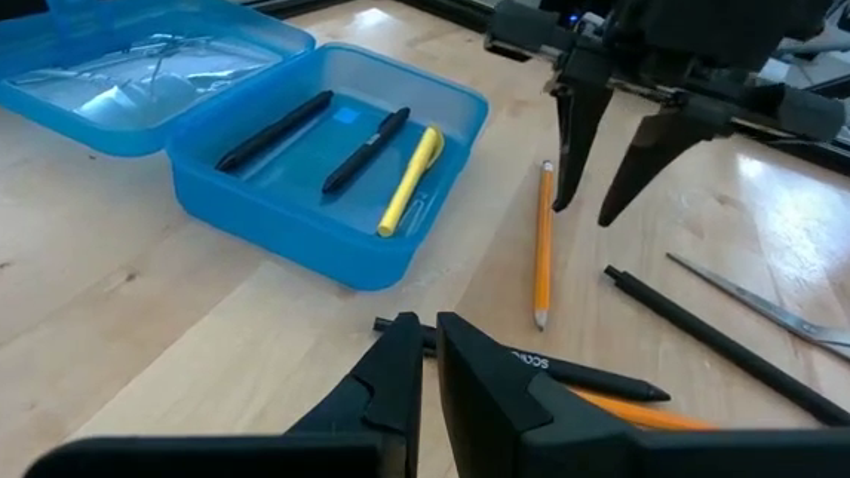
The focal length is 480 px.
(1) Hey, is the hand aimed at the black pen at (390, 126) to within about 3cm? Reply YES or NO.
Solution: YES
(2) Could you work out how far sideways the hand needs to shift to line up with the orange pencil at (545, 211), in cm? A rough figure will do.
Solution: The lateral shift required before the jaws line up with the orange pencil at (545, 211) is 10cm right.
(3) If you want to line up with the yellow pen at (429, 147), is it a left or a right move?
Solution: Relative to the end effector, the yellow pen at (429, 147) falls on the right.
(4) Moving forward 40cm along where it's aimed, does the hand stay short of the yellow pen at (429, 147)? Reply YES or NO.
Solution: NO
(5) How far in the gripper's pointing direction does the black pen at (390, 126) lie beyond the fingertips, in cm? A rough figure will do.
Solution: In the gripper's forward direction, the gap from the tips to the black pen at (390, 126) measures 25cm.
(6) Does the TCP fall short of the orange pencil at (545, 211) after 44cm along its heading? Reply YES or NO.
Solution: NO
